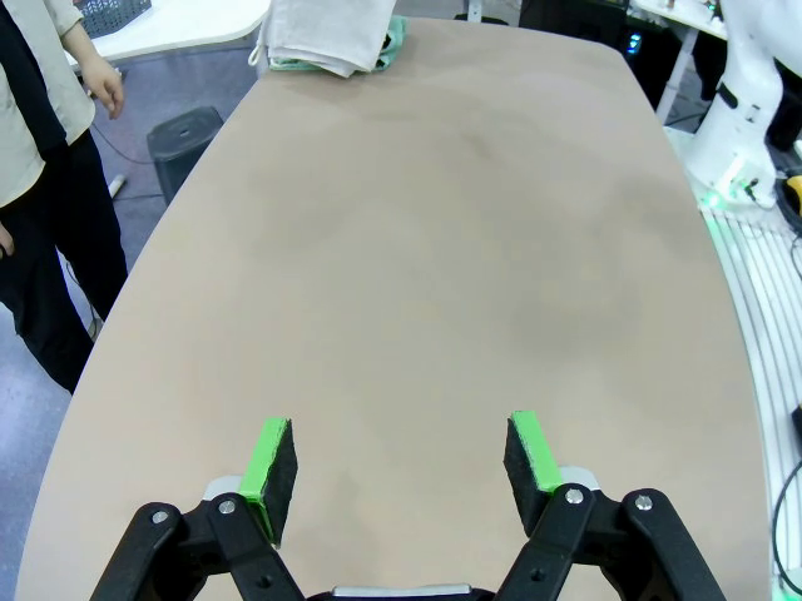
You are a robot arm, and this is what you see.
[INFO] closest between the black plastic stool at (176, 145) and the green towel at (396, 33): the green towel
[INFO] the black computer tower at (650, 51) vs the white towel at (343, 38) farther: the black computer tower
